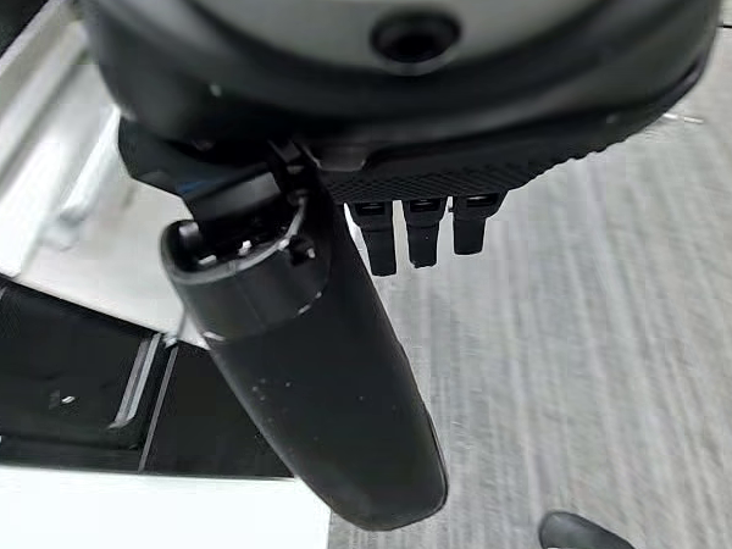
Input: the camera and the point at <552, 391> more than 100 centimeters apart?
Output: nope
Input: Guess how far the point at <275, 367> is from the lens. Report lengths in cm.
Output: 7 centimeters
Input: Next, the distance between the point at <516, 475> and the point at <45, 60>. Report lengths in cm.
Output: 77 centimeters
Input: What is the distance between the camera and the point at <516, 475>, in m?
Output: 0.51 meters
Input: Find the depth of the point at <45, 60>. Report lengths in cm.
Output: 41 centimeters
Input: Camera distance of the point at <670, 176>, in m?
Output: 0.61 meters
